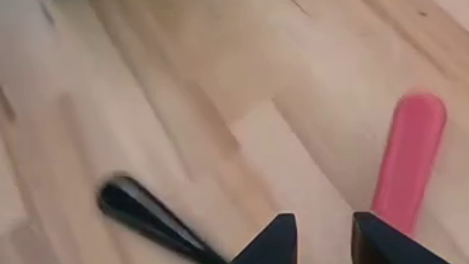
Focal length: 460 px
**Question:** how far is the slim red-handled metal fork near (397, 189) away from the gripper tips
A rough figure will do.
**Answer:** 0.06 meters

